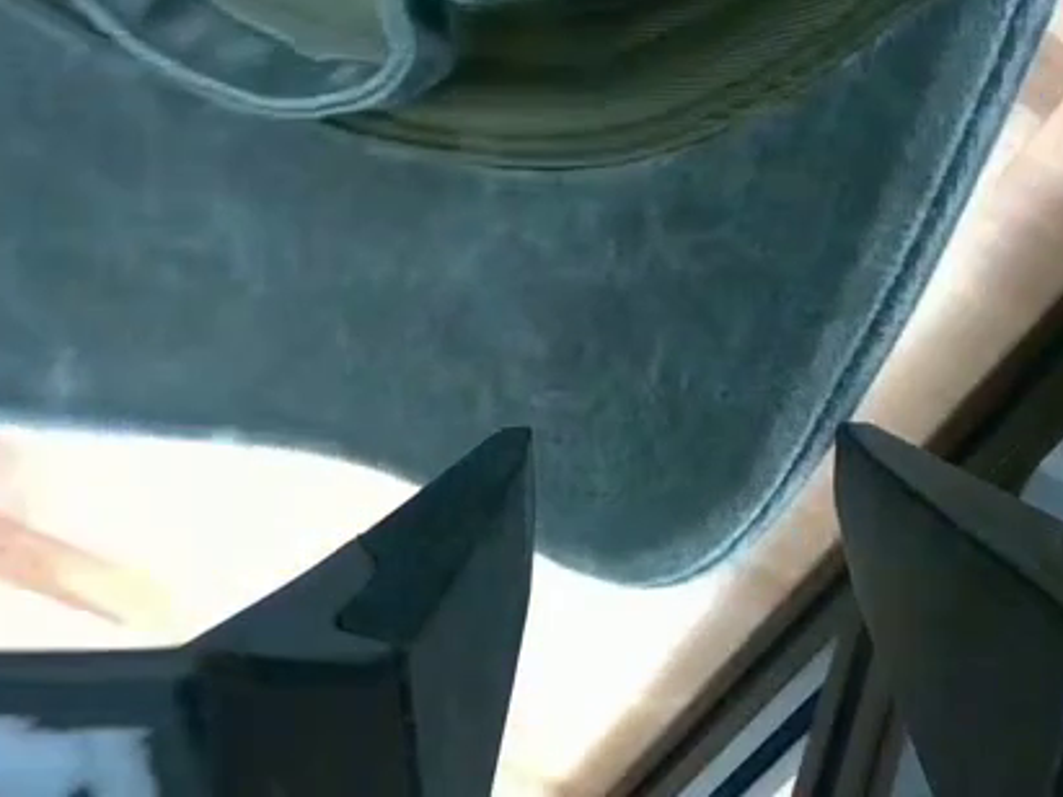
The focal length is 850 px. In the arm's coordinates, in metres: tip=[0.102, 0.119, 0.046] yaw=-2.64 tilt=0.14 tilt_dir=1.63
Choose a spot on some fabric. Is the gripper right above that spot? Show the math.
Fabric: pixel (104, 254)
Spot straight below the gripper: (696, 303)
Error right in the picture ~ -0.106 m
Error up in the picture ~ 0.010 m
Picture right, in the arm's axes = (cos(yaw), sin(yaw)) = (cos(-2.64), sin(-2.64)) = (-0.877, -0.481)
Picture up, in the arm's axes = (-sin(yaw), cos(yaw)) = (0.481, -0.877)
Move = error right * picture right + error up * picture up = -0.106 * (-0.877, -0.481) + 0.010 * (0.481, -0.877) = (0.098, 0.042) m
Goal = tip + move = (0.102, 0.119) + (0.098, 0.042) = (0.200, 0.161) m
Distance to move = sqrt(0.098**2 + 0.042**2) = 0.107 m
Lined up (within 0.02 m)? 0.107 >= 0.02, so no
